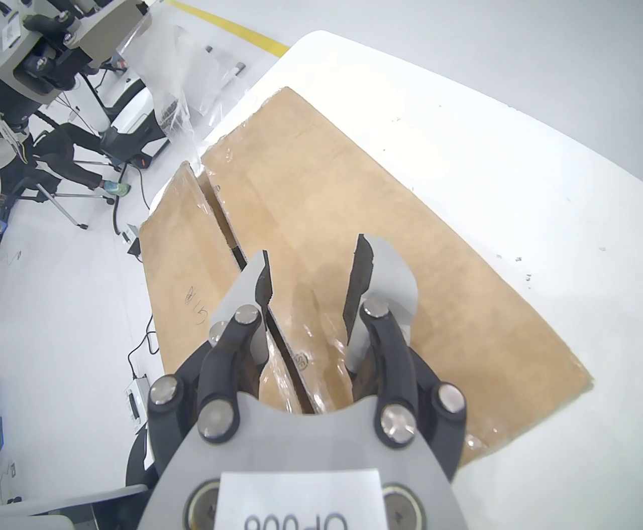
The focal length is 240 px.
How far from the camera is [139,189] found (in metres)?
1.838

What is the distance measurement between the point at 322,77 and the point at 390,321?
1.758 ft

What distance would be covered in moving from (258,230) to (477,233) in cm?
24.7

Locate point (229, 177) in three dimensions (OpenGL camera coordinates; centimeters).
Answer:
(-7.9, 7.4, -22.8)

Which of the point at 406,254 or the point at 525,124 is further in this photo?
the point at 525,124

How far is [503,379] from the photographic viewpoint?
0.105 metres

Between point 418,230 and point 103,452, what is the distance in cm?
204.1

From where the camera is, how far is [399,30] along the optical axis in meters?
1.230

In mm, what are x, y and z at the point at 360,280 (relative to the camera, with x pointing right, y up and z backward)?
(21, -11, -106)

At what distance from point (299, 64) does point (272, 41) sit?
1.729 metres

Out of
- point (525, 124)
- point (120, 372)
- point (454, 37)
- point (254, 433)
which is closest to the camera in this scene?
point (254, 433)

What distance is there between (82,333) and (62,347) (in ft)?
0.991

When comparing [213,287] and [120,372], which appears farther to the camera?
[120,372]

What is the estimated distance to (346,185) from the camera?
17.5cm

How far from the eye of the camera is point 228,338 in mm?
78

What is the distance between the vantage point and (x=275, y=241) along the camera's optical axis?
0.610 feet

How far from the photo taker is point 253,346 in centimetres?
8.3

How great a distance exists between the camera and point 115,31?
13.4cm

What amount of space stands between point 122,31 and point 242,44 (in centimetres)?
243.5

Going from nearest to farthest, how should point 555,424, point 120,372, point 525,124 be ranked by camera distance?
point 555,424 → point 525,124 → point 120,372

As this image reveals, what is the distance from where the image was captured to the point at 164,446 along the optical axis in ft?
0.189

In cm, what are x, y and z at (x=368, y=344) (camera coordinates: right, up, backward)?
(1.9, -3.0, -8.0)
